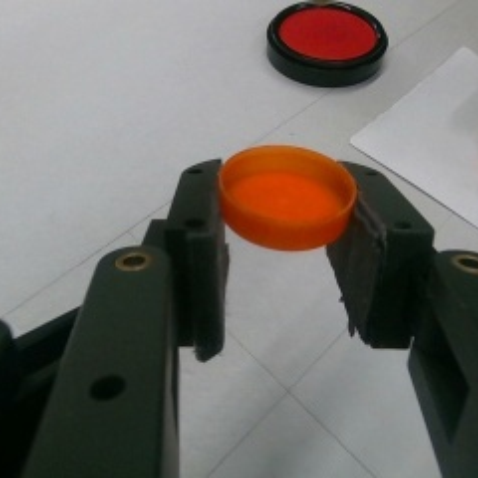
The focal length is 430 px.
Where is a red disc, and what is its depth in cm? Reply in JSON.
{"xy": [327, 34], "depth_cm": 24.7}
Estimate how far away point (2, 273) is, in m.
0.169
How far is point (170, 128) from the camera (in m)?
0.218
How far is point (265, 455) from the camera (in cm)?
13.5
